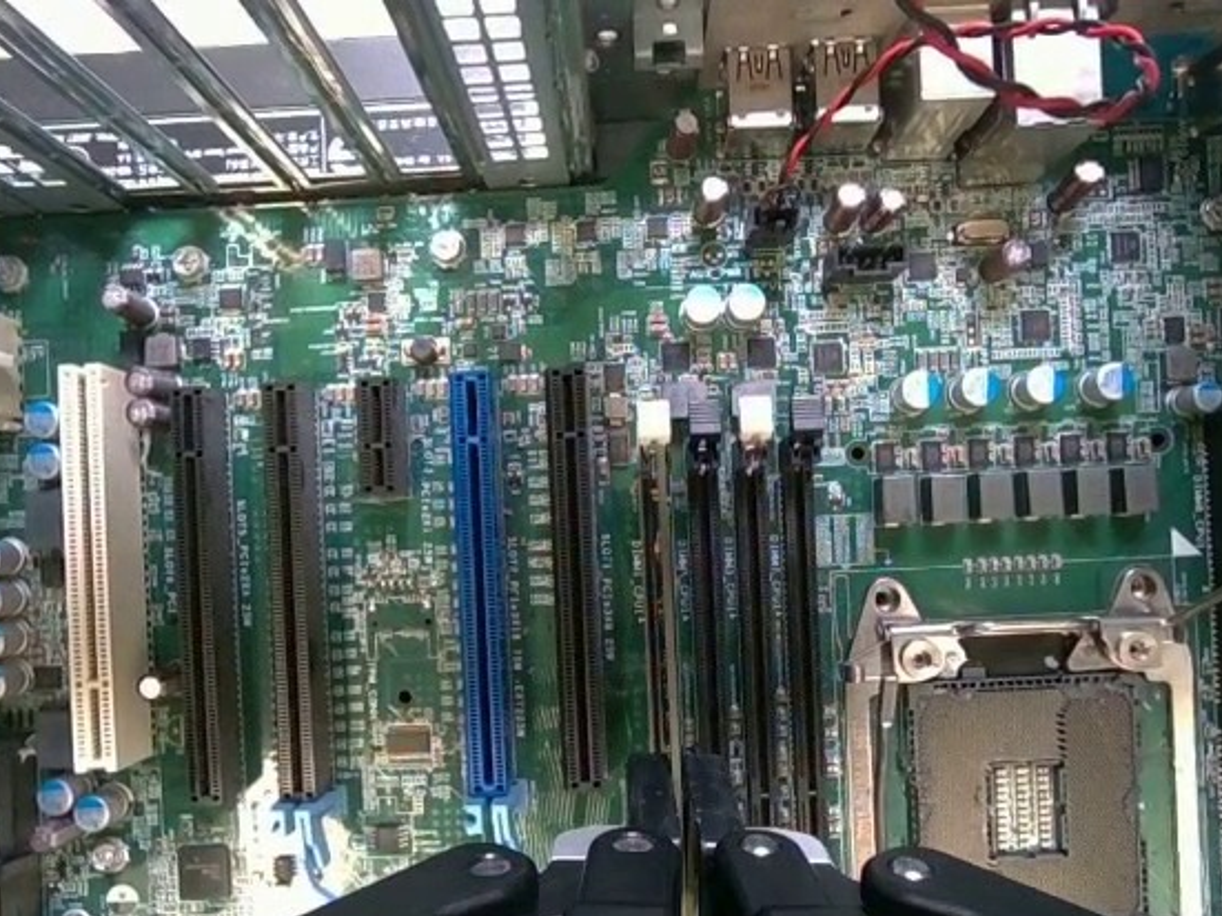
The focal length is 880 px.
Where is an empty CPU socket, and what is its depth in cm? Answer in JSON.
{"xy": [1021, 766], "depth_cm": 19.0}
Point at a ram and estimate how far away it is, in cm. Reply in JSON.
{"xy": [655, 644], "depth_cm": 19.2}
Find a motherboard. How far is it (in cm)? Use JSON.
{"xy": [413, 333], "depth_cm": 19.6}
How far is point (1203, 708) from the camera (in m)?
0.19
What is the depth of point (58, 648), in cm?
19.7
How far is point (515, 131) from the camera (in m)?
0.17
